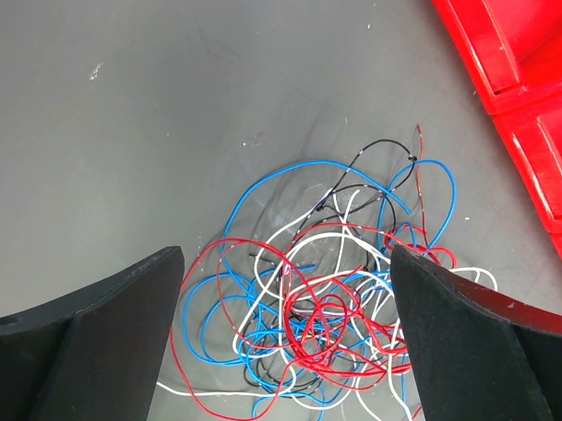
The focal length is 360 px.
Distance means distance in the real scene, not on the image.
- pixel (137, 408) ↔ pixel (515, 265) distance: 35.4 cm
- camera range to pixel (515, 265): 34.0 cm
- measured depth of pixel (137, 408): 10.7 cm
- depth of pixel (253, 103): 25.7 cm
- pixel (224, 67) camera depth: 24.7 cm
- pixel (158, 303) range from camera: 12.2 cm
